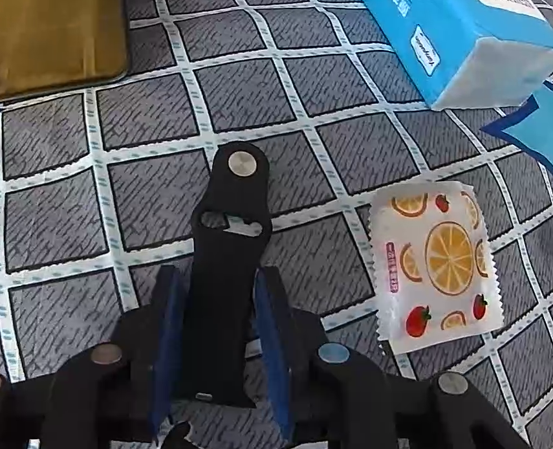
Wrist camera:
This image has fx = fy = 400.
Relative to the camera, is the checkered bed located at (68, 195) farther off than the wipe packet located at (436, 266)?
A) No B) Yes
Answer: A) No
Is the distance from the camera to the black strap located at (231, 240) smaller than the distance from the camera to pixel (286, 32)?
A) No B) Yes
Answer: B) Yes
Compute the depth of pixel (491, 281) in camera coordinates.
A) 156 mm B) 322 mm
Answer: A) 156 mm
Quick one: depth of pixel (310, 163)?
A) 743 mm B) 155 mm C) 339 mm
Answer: B) 155 mm
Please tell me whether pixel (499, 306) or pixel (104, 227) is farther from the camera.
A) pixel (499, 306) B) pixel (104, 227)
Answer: A) pixel (499, 306)
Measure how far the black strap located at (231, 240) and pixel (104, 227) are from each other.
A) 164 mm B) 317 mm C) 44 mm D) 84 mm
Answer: C) 44 mm
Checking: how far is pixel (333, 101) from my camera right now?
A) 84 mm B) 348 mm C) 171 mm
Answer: C) 171 mm
